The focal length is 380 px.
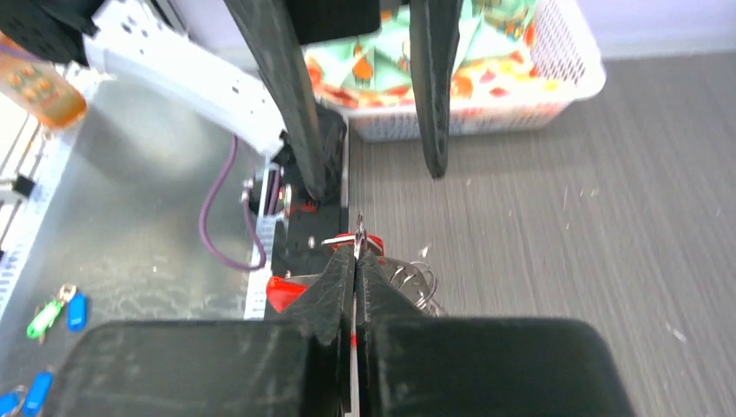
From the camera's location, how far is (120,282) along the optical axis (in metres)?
0.502

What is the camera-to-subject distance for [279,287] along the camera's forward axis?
17.9 centimetres

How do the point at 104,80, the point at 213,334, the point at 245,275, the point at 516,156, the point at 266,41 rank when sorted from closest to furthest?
the point at 213,334
the point at 266,41
the point at 245,275
the point at 516,156
the point at 104,80

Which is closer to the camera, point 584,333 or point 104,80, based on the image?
point 584,333

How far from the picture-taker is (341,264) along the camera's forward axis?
0.122 metres

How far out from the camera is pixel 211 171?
571 mm

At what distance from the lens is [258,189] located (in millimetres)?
546

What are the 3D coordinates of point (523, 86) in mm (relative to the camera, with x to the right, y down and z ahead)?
(211, -167, 491)

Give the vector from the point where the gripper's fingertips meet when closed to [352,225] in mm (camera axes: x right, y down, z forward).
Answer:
(-11, -1, 360)

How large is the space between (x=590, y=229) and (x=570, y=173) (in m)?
0.085

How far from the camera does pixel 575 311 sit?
437 mm

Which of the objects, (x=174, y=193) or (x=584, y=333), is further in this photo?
(x=174, y=193)

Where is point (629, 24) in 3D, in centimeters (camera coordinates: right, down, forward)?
(46.2, -32.7, 64.4)

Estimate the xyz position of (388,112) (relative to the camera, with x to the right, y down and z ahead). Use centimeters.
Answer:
(3.1, -12.4, 46.3)

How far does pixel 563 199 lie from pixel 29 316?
72.7 centimetres

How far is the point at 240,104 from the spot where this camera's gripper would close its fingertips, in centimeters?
29.0

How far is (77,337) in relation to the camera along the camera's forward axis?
0.473 meters

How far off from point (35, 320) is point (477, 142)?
64.5 centimetres

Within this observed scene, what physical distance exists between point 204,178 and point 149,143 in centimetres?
13.0

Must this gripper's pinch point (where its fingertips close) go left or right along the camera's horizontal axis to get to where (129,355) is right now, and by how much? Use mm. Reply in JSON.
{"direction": "left", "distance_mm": 17}

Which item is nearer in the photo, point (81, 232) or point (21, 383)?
point (21, 383)

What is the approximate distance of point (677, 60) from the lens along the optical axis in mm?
587

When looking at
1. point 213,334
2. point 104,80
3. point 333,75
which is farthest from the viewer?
point 104,80

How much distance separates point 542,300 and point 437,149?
1.255 feet

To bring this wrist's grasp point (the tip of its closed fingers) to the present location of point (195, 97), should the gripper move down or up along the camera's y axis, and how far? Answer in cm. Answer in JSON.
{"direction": "up", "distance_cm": 13.2}

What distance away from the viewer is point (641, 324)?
0.424 meters

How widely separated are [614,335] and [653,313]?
56 millimetres
